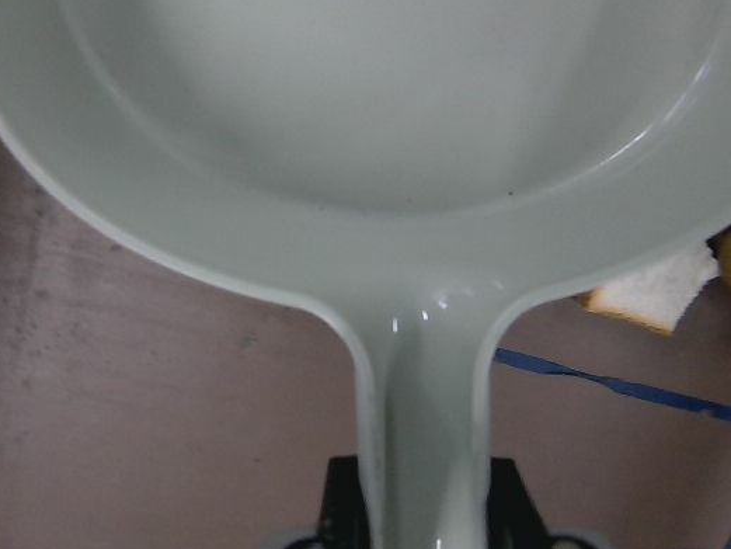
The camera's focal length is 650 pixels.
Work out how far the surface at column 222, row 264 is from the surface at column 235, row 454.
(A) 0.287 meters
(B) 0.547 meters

A

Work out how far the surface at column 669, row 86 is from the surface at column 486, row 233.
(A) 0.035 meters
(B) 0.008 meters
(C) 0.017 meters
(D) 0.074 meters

D

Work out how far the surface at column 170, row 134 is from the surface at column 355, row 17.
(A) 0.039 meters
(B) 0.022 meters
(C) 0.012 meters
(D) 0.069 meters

D

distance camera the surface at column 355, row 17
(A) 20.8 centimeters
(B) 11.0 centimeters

A

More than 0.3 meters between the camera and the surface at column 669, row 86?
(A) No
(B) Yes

A

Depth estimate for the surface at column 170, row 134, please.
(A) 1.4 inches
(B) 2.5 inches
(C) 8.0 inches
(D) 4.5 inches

C

